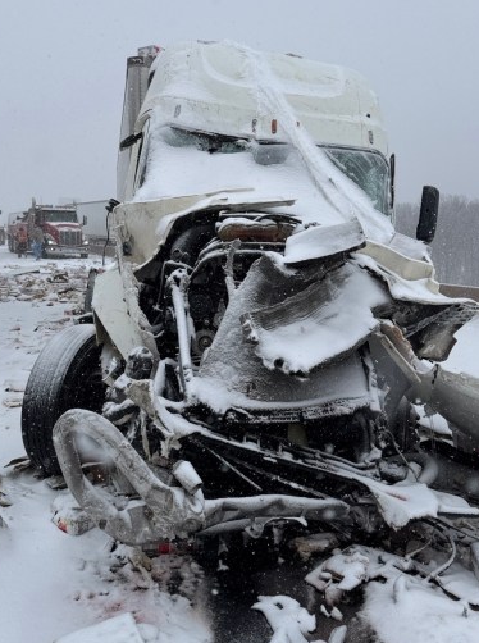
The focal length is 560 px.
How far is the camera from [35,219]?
26.3m

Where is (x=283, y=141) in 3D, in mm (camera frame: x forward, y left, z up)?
(4252, -339, 1382)

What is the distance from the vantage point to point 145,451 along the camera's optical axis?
2.59 m

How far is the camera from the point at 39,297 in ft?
41.7

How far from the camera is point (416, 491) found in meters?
2.64

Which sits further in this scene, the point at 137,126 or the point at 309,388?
the point at 137,126

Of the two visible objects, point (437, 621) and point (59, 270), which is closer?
point (437, 621)

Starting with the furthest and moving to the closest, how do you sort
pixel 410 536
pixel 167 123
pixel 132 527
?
pixel 167 123 > pixel 410 536 > pixel 132 527

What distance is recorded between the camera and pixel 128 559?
111 inches

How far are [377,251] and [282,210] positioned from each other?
2.06ft

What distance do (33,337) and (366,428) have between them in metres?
6.73

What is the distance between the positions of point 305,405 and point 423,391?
95cm

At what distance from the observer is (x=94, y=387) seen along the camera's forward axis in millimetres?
3844

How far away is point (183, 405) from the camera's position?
2442 millimetres

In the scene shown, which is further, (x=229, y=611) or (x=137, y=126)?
(x=137, y=126)

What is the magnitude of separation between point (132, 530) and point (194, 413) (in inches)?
21.2

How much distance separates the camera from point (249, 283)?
2.57 m

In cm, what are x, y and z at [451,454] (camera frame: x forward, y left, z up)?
(334, -123, -76)

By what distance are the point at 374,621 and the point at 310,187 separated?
2643 mm

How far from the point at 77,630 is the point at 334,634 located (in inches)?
40.9

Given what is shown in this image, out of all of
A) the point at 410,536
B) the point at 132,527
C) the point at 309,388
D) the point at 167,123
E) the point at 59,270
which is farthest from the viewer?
the point at 59,270

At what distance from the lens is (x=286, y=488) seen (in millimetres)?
2497

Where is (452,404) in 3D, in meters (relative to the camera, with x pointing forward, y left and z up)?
(3.22, -1.20, -0.46)
